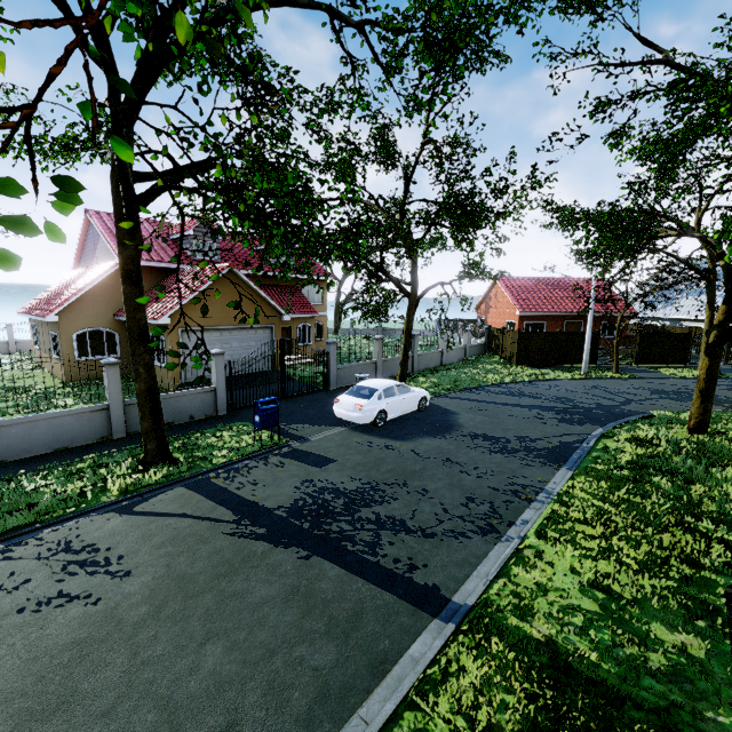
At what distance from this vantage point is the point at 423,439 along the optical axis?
39.4ft

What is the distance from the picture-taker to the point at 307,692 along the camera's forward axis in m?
4.16

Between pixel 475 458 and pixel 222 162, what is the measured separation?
370 inches

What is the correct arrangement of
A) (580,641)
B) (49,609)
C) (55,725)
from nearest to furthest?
(55,725) < (580,641) < (49,609)

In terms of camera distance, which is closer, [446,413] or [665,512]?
[665,512]

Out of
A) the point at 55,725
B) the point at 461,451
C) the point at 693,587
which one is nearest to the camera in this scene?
the point at 55,725

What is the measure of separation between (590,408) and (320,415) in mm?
11668

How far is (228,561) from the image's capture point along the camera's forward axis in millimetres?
6250

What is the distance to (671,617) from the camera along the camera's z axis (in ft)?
16.4

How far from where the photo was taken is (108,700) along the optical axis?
4.05 m

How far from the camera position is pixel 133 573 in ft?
19.5

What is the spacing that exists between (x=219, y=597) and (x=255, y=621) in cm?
78

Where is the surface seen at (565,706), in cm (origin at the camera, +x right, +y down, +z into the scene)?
(216, 368, 396)

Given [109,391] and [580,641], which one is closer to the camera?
[580,641]

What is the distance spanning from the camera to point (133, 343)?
909 centimetres

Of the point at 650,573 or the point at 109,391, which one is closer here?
the point at 650,573

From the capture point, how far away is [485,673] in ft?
14.1

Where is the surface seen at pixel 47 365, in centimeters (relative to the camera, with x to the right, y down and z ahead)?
(-1894, -3, 2177)

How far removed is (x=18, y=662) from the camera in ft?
14.6

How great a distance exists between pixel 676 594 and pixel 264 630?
20.1ft

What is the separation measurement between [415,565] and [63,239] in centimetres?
639

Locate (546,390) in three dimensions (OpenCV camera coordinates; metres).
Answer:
(9.51, 1.30, 19.31)

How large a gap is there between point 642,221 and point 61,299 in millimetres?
25962
